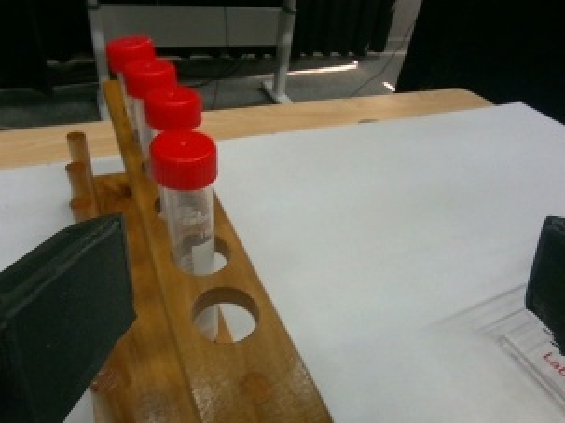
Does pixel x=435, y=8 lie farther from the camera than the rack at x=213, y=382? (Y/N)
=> Y
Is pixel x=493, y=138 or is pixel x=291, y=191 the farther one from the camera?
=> From the camera's viewpoint, the farther of pixel x=493, y=138 and pixel x=291, y=191 is pixel x=493, y=138.
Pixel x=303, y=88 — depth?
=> The z-distance from the camera to pixel x=303, y=88 is 206.3 cm.
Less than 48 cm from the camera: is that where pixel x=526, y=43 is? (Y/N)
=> N
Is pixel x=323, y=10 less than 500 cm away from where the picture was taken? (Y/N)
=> Y
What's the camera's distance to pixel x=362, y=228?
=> The camera sees pixel x=362, y=228 at a depth of 31.4 cm.
